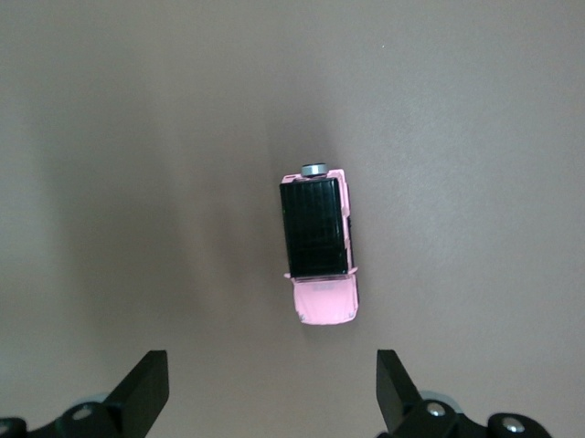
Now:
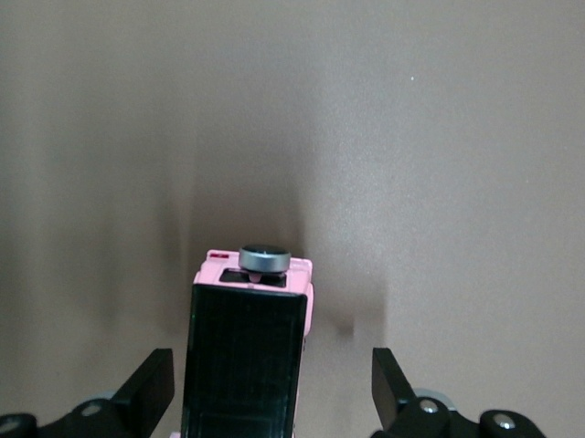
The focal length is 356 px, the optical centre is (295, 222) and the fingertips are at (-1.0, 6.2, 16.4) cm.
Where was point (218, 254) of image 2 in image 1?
[290, 176]
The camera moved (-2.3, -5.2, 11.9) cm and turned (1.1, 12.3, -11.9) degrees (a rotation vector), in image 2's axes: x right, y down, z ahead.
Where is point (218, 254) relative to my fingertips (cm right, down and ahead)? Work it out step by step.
Match in image 1: (290, 176)
Lens distortion: small
Without the rotation = (290, 176) rotated by (-1.1, -12.3, 11.9) degrees = (222, 174)
Disparity in y = 174 − 254 = -80 px
Pixels from centre = 174 − 222 = -48 px
Depth = (focal length × move down − pixels from centre × move ahead) ÷ disparity = (356 × (-5.2) − (-48) × 11.9) ÷ (-80) = (-1851.2 − (-571.2)) ÷ (-80) = -1280 ÷ (-80) = 16.0 cm
Right of the camera = (x − centre x) × depth ÷ focal length = (218 − 295) × 16.0 ÷ 356 = -3.5 cm
Down from the camera = (y − centre y) × depth ÷ focal length = (254 − 222) × 16.0 ÷ 356 = 1.4 cm
From the fingertips = (right, down, depth) − fingertips = (-3.5, 1.4, 16.0) − (-1.0, 6.2, 16.4) = (-2.5, -4.8, -0.4) cm
Is that point where the fingertips would close? no
